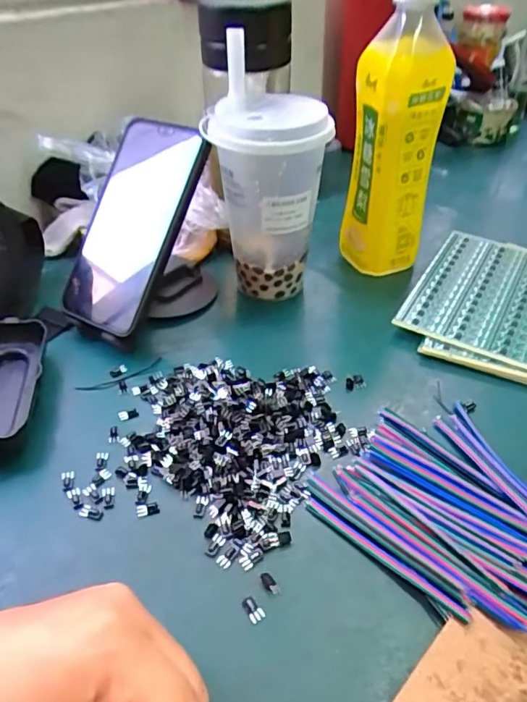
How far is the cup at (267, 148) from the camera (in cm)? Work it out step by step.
Opposite edges: (231, 28), (276, 301)
Actual size ≈ 21.4 cm
Size in pixels = √((276 − 231)² + (301 − 28)²) = 277 px
Focal length ≈ 530 px
Distance = focal length × actual size / size in pixels = 530 × 21.4 / 277 = 40.9 cm
